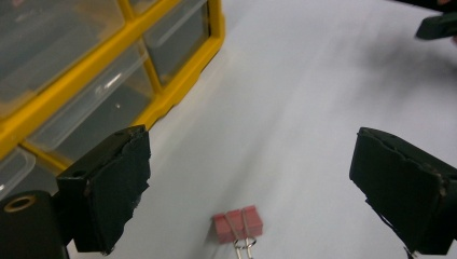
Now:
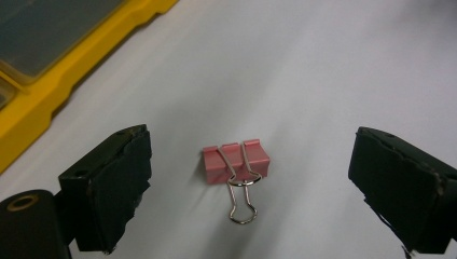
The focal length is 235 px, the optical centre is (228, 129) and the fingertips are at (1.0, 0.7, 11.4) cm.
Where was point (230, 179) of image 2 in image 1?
[234, 242]
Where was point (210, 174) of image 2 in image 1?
[220, 236]
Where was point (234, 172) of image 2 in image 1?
[237, 234]
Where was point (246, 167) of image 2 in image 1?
[245, 231]
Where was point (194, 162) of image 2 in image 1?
[207, 226]
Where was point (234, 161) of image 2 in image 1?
[237, 225]
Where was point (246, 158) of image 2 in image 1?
[245, 222]
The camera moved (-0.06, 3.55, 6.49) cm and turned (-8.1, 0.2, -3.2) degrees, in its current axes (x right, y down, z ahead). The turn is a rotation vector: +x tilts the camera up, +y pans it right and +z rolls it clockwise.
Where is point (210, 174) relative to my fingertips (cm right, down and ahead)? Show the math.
Same point in image 1: (220, 236)
Lens distortion: small
Corrected for the turn = (220, 236) rotated by (8.1, -0.2, 3.2) degrees = (215, 198)
Disparity in y = 198 - 174 = 24 px
Pixels from centre = 198 - 129 = 69 px
Depth = (focal length × move down - pixels from centre × move ahead) / disparity = (235 × 3.55 - 69 × 6.49) / 24 = (834.25 - 447.81) / 24 = 386.44 / 24 = 16.1 cm
Right of the camera = (x - centre x) × depth / focal length = (210 - 228) × 16.1 / 235 = -1.2 cm
Down from the camera = (y - centre y) × depth / focal length = (174 - 129) × 16.1 / 235 = 3.1 cm
Offset = (right, down, depth) - fingertips = (-1.2, 3.1, 16.1) - (1.0, 0.7, 11.4) = (-2.2, 2.4, 4.7) cm
Between the fingers? no
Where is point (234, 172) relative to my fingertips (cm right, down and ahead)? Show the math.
Same point in image 1: (237, 234)
Lens distortion: small
Corrected for the turn = (237, 234) rotated by (8.1, -0.2, 3.2) degrees = (231, 197)
Disparity in y = 197 - 172 = 25 px
Pixels from centre = 197 - 129 = 68 px
Depth = (focal length × move down - pixels from centre × move ahead) / disparity = (235 × 3.55 - 68 × 6.49) / 25 = (834.25 - 441.32) / 25 = 392.93 / 25 = 15.7 cm
Right of the camera = (x - centre x) × depth / focal length = (234 - 228) × 15.7 / 235 = 0.4 cm
Down from the camera = (y - centre y) × depth / focal length = (172 - 129) × 15.7 / 235 = 2.9 cm
Offset = (right, down, depth) - fingertips = (0.4, 2.9, 15.7) - (1.0, 0.7, 11.4) = (-0.6, 2.2, 4.3) cm
Between the fingers? no
